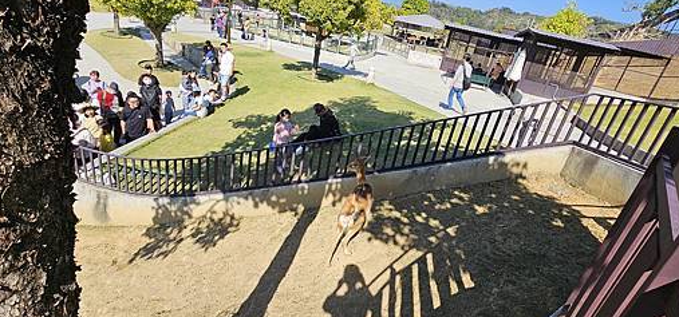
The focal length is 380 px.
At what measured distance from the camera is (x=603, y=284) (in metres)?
1.79

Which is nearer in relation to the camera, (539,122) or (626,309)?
(626,309)

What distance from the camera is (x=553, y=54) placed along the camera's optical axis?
50.7ft

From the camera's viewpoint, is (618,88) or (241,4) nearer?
(618,88)

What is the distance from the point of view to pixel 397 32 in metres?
42.3

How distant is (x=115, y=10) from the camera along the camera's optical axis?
52.5 ft

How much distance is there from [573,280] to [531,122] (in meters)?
3.08

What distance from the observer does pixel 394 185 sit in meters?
6.08

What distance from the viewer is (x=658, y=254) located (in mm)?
1178

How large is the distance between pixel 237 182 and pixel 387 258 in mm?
3388

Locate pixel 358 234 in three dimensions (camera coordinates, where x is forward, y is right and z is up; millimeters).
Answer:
(5188, 267, -1051)

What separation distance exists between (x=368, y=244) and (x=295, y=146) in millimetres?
2118

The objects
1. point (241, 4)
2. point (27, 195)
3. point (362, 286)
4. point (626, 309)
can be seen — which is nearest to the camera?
point (626, 309)

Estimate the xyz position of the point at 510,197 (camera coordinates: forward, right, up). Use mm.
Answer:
(5768, 2694, -609)

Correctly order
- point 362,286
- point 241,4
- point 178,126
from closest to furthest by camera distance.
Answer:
point 362,286 → point 178,126 → point 241,4

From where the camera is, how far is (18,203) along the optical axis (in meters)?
1.40

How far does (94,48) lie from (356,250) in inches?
811

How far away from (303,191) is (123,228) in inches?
131

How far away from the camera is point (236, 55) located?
68.3ft

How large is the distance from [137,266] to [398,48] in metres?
26.4

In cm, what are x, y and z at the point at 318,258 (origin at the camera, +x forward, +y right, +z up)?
(499, -27, -132)

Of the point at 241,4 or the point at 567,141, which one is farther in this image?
the point at 241,4

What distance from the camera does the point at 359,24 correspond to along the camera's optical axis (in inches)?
631
